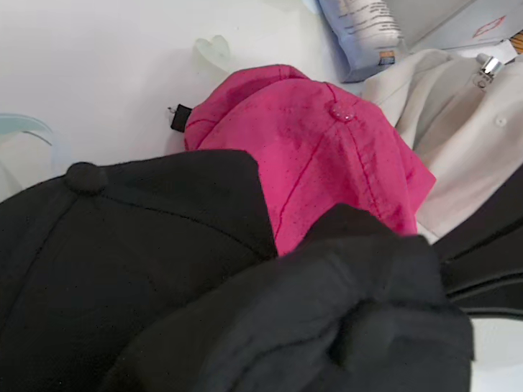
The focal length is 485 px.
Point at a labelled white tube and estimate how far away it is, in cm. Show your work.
Pixel: (354, 9)
Opposite edges: (329, 26), (386, 3)
Size in pixels = √((386 - 329)² + (26 - 3)²) = 61 px
Actual size ≈ 6.4 cm
Distance from the camera = focal length × actual size / size in pixels = 485 × 6.4 / 61 = 50.9 cm
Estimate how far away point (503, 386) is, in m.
0.417
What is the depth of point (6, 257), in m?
0.171
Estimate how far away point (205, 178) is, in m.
0.236
